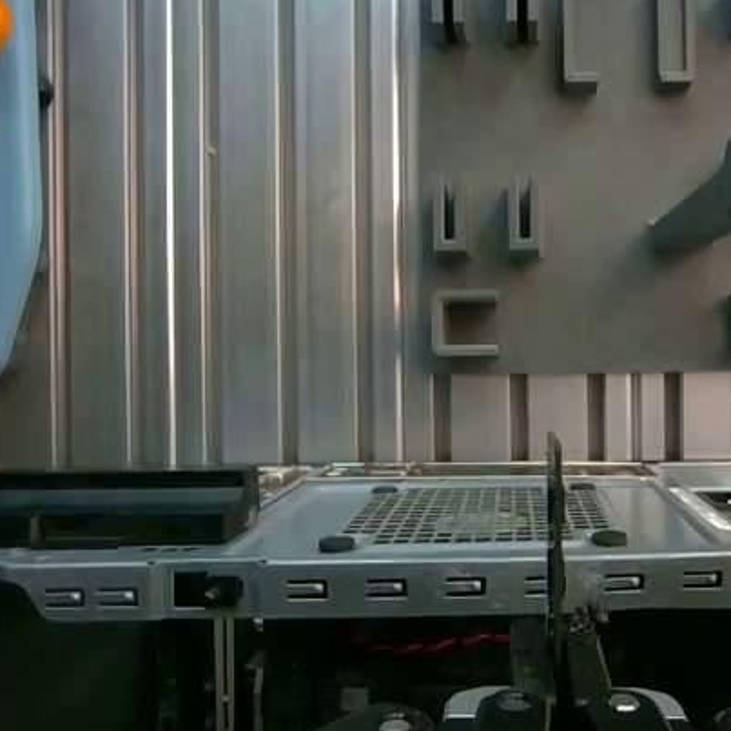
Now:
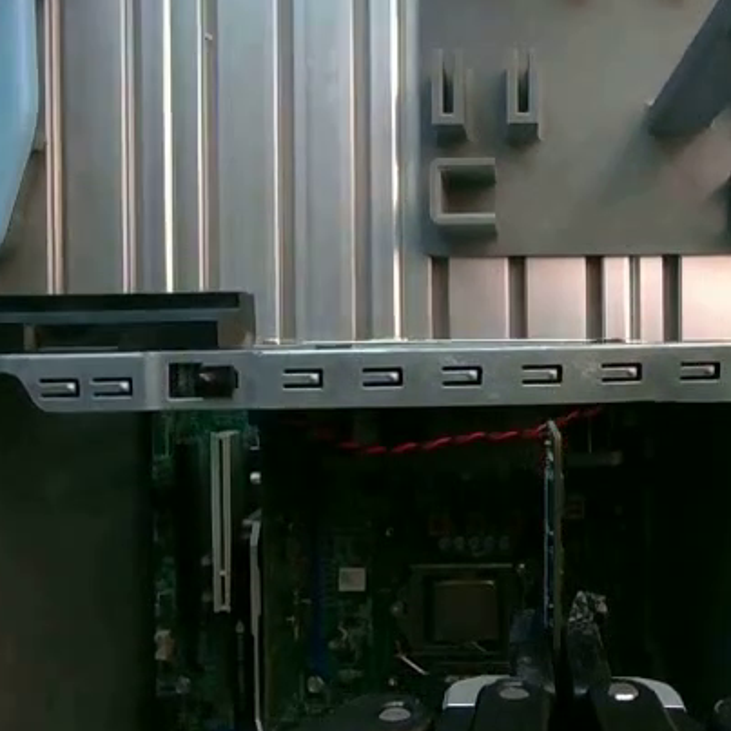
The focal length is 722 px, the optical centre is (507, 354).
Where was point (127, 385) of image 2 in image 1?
[132, 595]
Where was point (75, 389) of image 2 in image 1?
[80, 598]
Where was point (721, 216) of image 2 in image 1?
[721, 333]
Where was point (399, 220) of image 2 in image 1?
[401, 332]
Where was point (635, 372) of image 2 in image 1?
[638, 582]
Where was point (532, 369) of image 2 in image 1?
[535, 580]
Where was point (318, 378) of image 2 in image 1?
[322, 588]
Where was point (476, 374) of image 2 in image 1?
[479, 585]
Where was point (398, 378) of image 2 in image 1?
[401, 588]
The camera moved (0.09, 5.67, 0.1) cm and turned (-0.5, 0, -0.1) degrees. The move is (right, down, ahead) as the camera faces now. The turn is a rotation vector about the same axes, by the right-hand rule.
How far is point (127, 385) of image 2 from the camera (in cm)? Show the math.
In image 1: (132, 595)
Lens distortion: small
Without the rotation = (132, 595) rotated by (0.5, 0, 0.1) degrees = (133, 587)
Parallax in y = 587 - 385 = 202 px
Pixels from centre = 587 - 354 = 233 px
Depth = (focal length * move down - pixels from centre * move ahead) / parallax = (722 * 5.67 - 233 * 0.1) / 202 = (4093.74 - 23.3) / 202 = 4070.44 / 202 = 20.2 cm
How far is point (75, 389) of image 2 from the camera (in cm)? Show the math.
In image 1: (80, 598)
Lens distortion: small
Without the rotation = (80, 598) rotated by (0.5, 0, 0.1) degrees = (81, 590)
Parallax in y = 590 - 389 = 201 px
Pixels from centre = 590 - 354 = 236 px
Depth = (focal length * move down - pixels from centre * move ahead) / parallax = (722 * 5.67 - 236 * 0.1) / 201 = (4093.74 - 23.6) / 201 = 4070.14 / 201 = 20.2 cm
